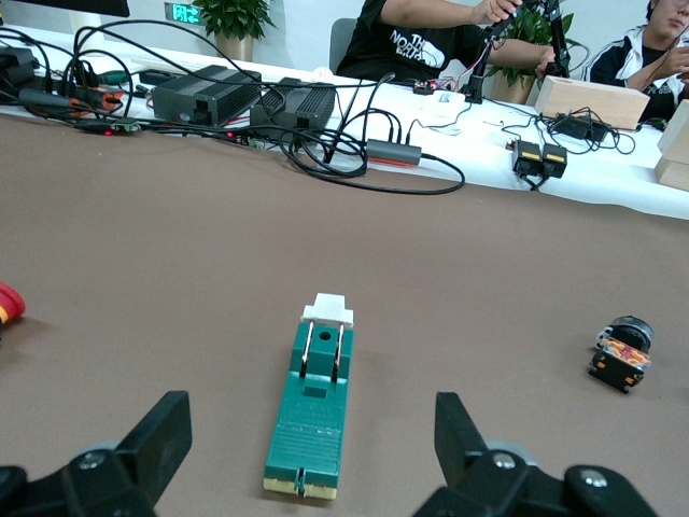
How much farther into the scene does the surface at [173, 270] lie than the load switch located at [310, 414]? Roughly 0.146 m
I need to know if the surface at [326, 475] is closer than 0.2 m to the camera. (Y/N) N
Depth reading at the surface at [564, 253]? Roughly 0.529 m
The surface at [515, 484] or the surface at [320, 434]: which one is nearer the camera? The surface at [515, 484]
